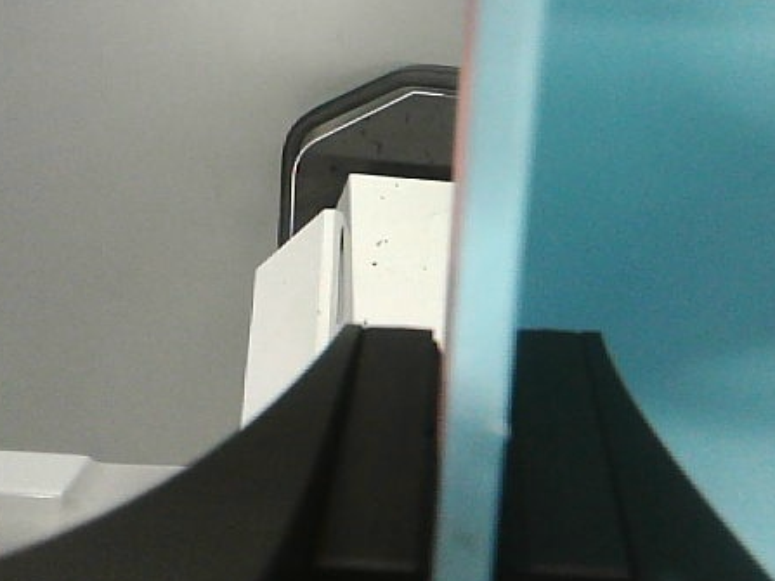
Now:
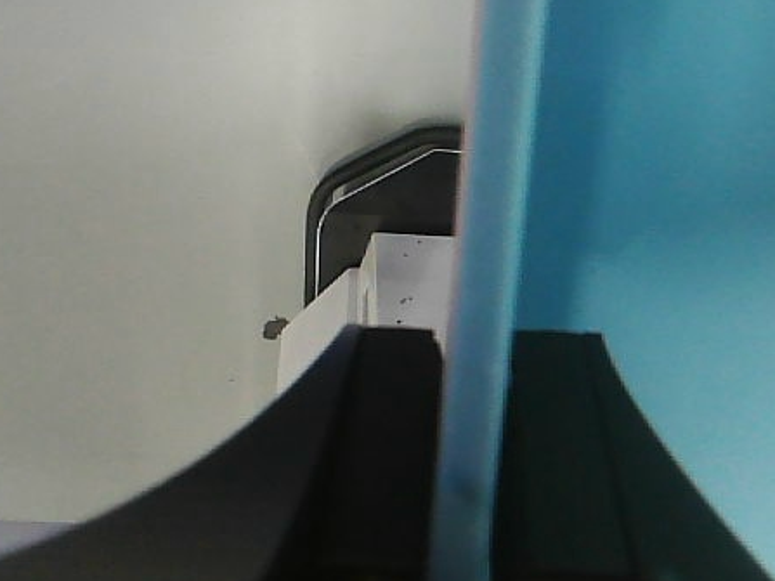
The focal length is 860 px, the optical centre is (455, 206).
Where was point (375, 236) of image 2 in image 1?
[351, 178]
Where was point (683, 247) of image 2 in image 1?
[695, 88]
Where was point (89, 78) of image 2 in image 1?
[54, 4]
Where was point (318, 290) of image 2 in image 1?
[293, 227]
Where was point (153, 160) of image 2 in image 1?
[120, 91]
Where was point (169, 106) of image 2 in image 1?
[137, 36]
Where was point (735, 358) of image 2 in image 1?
[739, 204]
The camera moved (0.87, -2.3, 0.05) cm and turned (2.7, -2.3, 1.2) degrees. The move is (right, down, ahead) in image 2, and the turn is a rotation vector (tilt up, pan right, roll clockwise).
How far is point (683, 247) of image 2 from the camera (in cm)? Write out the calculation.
Match in image 1: (695, 88)
Lens distortion: small
Without the rotation = (695, 88) rotated by (-2.7, 2.3, -1.2) degrees = (729, 123)
Disparity in y = 123 - 247 = -124 px
Pixels from centre = 123 - 206 = -83 px
Depth = (focal length * move down - pixels from centre * move ahead) / disparity = (860 * (-2.3) - (-83) * 0.05) / (-124) = (-1978 - (-4.15)) / (-124) = -1973.85 / (-124) = 15.9 cm
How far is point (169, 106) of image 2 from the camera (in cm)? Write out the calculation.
Match in image 1: (137, 36)
Lens distortion: small
Without the rotation = (137, 36) rotated by (-2.7, 2.3, -1.2) degrees = (175, 86)
Disparity in y = 86 - 106 = -20 px
Pixels from centre = 86 - 206 = -120 px
Depth = (focal length * move down - pixels from centre * move ahead) / disparity = (860 * (-2.3) - (-120) * 0.05) / (-20) = (-1978 - (-6)) / (-20) = -1972 / (-20) = 98.6 cm
